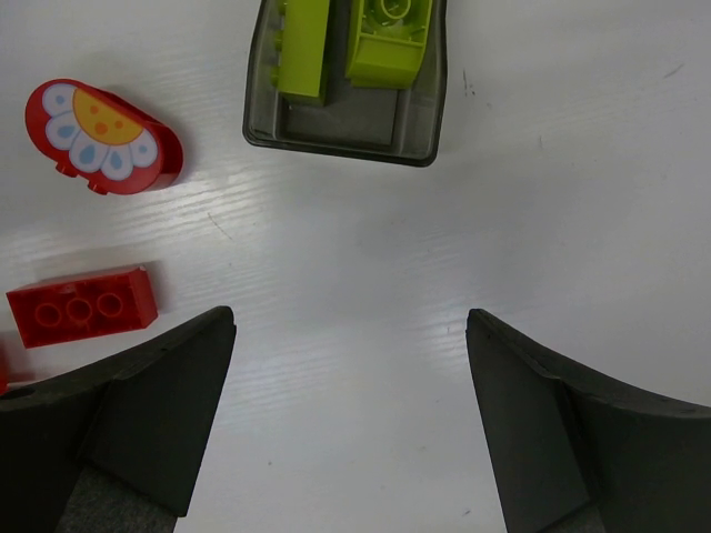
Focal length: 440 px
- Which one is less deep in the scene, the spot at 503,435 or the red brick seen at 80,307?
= spot at 503,435
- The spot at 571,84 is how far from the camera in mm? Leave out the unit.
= 245
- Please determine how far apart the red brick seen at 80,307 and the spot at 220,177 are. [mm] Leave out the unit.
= 101
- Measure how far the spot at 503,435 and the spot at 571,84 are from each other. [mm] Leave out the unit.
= 215
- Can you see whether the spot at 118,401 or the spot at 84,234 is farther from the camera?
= spot at 84,234
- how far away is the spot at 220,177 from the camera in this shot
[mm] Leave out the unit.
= 238
